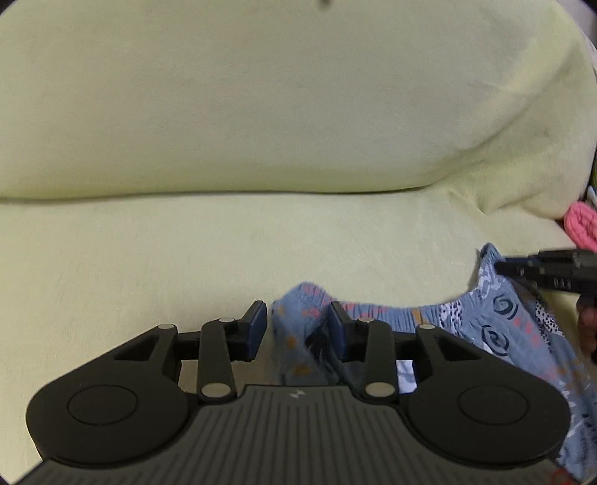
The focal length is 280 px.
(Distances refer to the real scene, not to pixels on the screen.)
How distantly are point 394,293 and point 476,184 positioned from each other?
12.51 inches

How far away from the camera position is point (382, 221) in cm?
28.7

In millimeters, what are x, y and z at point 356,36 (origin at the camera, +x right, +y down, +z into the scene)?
(48, -182, 188)

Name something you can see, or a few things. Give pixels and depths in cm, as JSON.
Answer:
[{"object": "yellow-green sofa seat", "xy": [187, 261], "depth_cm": 18.8}]

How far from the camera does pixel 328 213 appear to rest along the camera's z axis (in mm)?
274

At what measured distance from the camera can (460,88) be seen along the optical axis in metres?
0.24

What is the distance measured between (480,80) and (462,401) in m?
0.34

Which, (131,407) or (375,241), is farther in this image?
(375,241)

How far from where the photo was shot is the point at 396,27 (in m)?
0.19

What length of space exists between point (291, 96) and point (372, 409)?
0.23 metres

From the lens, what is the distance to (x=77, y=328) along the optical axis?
0.12m

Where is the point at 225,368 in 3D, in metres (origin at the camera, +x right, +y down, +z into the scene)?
(-0.021, 0.034, 0.070)

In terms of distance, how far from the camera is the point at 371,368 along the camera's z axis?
7.1 cm

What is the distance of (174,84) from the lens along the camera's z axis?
179mm

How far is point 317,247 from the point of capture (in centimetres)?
23.1

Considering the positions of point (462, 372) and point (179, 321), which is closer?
point (462, 372)

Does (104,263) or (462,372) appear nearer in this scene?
(462,372)

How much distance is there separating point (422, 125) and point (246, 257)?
0.23 meters
